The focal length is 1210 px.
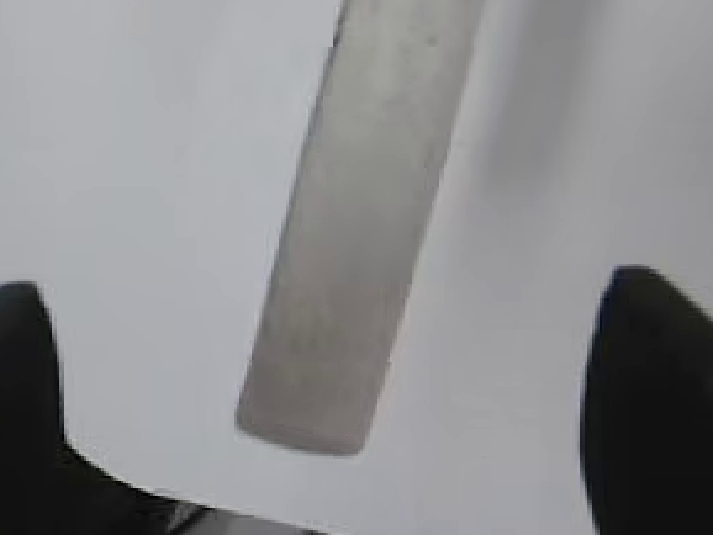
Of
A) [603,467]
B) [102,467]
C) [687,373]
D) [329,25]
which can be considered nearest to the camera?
[687,373]

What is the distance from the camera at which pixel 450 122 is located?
0.525 ft

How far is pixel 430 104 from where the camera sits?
15.5cm

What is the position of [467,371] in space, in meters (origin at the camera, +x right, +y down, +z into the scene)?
(0.030, 0.028, 0.333)

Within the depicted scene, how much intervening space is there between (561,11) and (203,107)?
0.307 ft

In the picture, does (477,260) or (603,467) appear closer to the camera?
(603,467)

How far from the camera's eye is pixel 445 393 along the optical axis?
33.7 centimetres

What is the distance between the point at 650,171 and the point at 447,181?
0.051m

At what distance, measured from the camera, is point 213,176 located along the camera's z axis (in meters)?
0.315

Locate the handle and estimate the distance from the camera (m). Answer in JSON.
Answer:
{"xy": [408, 43], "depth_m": 0.150}

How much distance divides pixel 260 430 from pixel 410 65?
0.185 ft

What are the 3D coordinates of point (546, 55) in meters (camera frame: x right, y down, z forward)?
(0.047, -0.052, 0.296)

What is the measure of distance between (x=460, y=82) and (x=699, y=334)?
0.205 feet

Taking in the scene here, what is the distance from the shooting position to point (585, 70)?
0.973 feet

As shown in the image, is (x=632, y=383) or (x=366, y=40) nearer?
(x=632, y=383)

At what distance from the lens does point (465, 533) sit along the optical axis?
0.355 meters

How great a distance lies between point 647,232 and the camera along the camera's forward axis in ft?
1.026

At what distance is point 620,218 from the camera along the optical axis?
1.022 ft
